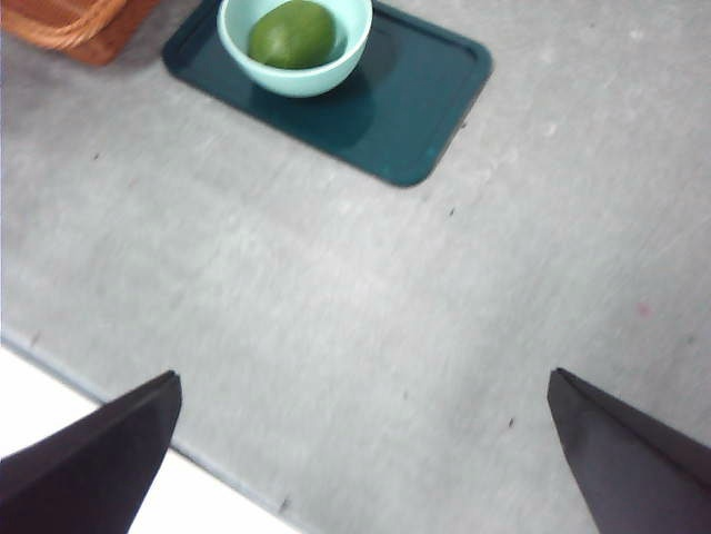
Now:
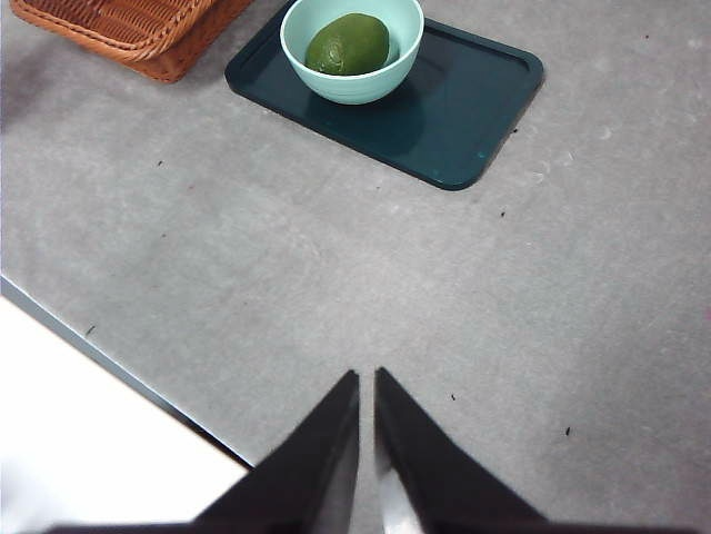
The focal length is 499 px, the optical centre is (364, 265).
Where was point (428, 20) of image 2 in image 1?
[376, 4]
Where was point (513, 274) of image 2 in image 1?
[462, 273]
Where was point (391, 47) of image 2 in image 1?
[338, 36]
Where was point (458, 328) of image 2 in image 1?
[410, 328]
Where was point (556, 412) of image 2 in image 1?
[500, 406]
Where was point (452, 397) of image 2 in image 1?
[405, 396]
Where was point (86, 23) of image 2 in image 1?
out of view
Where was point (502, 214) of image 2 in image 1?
[451, 212]
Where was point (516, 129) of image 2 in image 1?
[464, 124]
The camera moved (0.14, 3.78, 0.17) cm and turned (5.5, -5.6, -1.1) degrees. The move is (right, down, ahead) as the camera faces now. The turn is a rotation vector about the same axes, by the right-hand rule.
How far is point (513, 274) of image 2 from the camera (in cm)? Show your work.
Match in image 1: (462, 273)
Lens distortion: small
With the camera's turn undone = (462, 273) rotated by (-5.5, 5.6, 1.1) degrees = (514, 324)
Disparity in y = 324 - 274 = 50 px
Pixels from centre = 324 - 265 = 59 px
Depth = (focal length * move down - pixels from centre * move ahead) / disparity = (499 * 3.78 - 59 * 0.17) / 50 = (1886.22 - 10.03) / 50 = 1876.19 / 50 = 37.5 cm
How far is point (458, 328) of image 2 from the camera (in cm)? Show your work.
Match in image 1: (410, 328)
Lens distortion: small
With the camera's turn undone = (410, 328) rotated by (-5.5, 5.6, 1.1) degrees = (459, 380)
Disparity in y = 380 - 328 = 52 px
Pixels from centre = 380 - 265 = 115 px
Depth = (focal length * move down - pixels from centre * move ahead) / disparity = (499 * 3.78 - 115 * 0.17) / 52 = (1886.22 - 19.55) / 52 = 1866.67 / 52 = 35.9 cm
